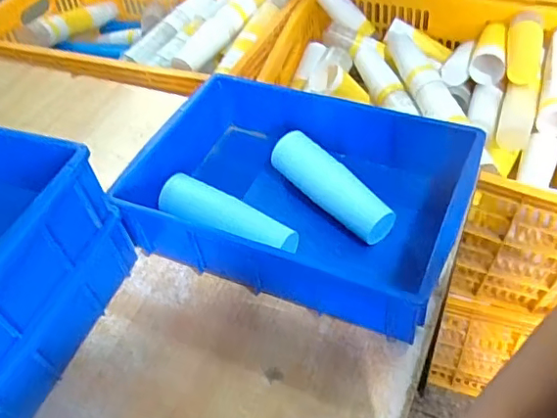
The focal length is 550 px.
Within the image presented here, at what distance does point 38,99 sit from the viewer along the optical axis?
95.6 cm

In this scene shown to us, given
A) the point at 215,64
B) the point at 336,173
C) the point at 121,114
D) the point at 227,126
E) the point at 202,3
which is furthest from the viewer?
the point at 202,3

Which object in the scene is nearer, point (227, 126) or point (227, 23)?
point (227, 126)

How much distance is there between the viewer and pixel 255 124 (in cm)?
82.4

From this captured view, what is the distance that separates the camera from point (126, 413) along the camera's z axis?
601 millimetres

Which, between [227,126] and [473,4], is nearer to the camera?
[227,126]

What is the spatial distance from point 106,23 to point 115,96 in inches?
19.95

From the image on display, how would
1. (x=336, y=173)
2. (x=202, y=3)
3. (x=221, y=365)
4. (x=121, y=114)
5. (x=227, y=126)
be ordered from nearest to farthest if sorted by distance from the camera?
(x=221, y=365), (x=336, y=173), (x=227, y=126), (x=121, y=114), (x=202, y=3)

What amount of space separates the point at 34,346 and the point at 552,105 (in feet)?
2.715

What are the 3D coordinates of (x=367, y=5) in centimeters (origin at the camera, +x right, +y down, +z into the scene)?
(18.7, -42.7, 113.1)

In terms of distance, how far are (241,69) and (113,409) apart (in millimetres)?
666

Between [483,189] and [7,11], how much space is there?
1060 millimetres

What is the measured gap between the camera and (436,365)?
1238 millimetres

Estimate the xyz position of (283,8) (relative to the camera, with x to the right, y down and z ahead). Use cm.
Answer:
(1.0, -39.4, 106.7)

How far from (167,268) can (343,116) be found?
31.3 cm

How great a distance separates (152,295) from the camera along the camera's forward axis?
69.3 cm

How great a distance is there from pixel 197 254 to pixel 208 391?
0.158m

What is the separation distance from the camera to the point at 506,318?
41.92 inches

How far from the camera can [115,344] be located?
0.652 metres

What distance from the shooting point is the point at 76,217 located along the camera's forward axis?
0.592 m

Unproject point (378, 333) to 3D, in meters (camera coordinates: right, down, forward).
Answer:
(0.113, 0.140, 0.616)

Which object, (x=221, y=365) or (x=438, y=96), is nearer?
(x=221, y=365)

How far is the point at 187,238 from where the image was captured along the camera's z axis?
65.2 cm
